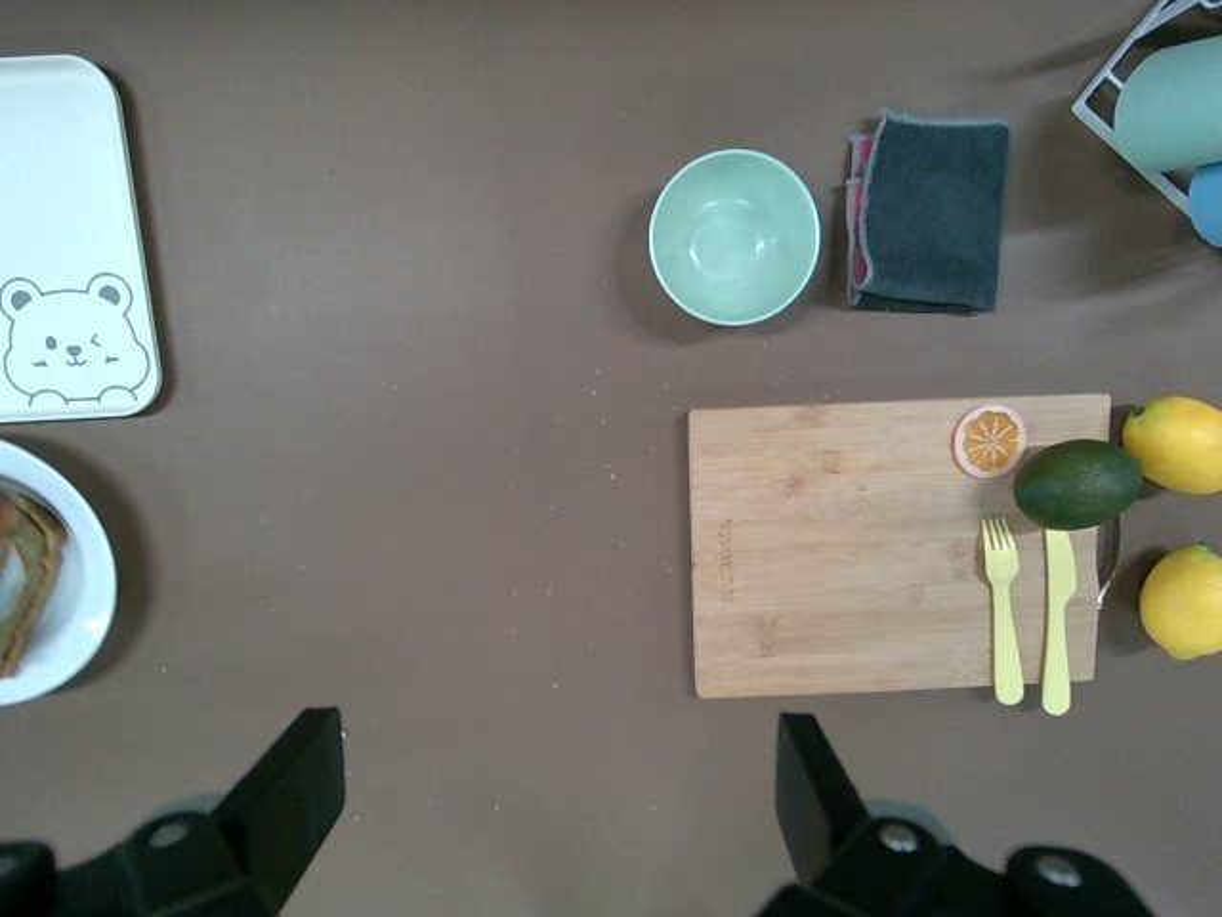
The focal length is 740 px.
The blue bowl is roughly one hundred nineteen millimetres across.
